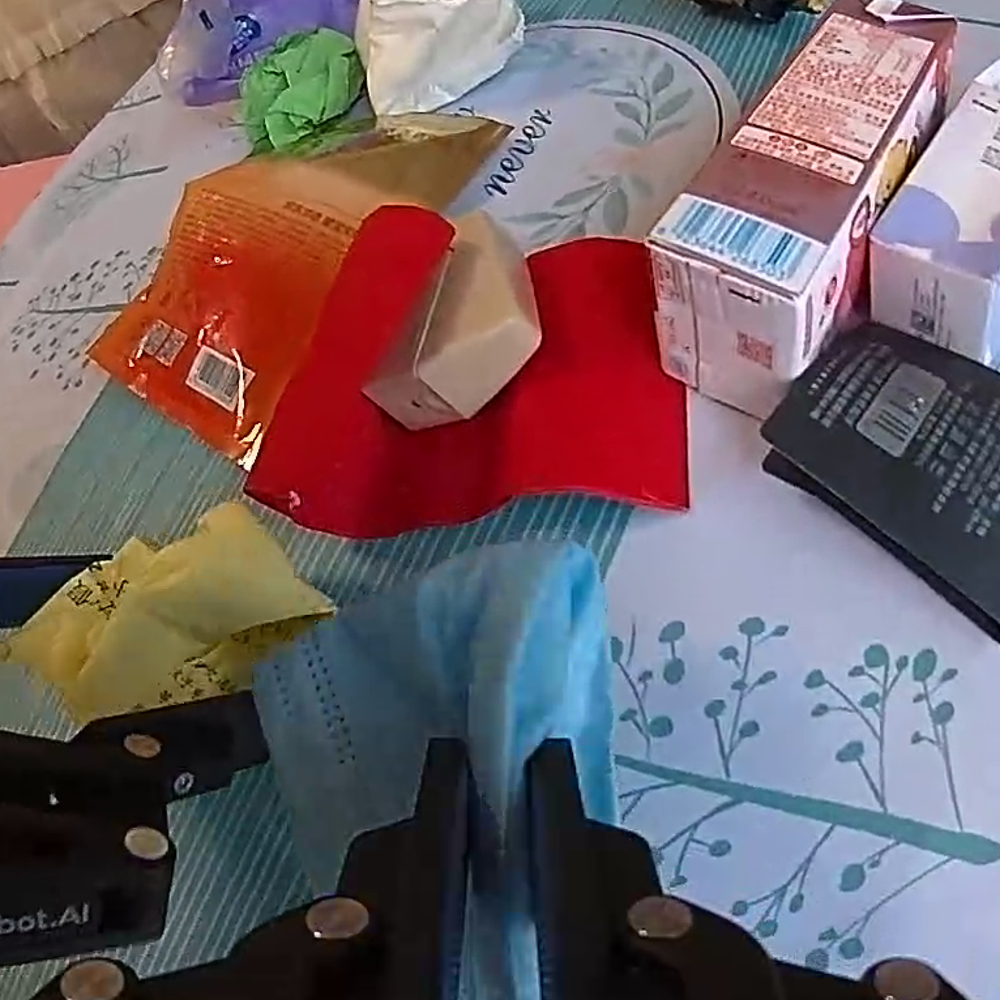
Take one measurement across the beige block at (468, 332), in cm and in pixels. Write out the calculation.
Physical span ~ 3.1 cm
Edge pixels: (420, 308), (526, 362)
Apparent span = sqrt((526 - 420)**2 + (362 - 308)**2) = 119 px
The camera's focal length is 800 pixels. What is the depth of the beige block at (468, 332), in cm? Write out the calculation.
Distance from the camera = focal length * physical span / apparent span = 800 * 3.1 / 119 = 20.8 cm
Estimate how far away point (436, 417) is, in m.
0.213
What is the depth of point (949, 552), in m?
0.155
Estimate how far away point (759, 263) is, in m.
0.155
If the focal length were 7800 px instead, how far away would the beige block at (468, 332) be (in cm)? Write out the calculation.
Distance from the camera = focal length * physical span / apparent span = 7800 * 3.1 / 119 = 203.2 cm
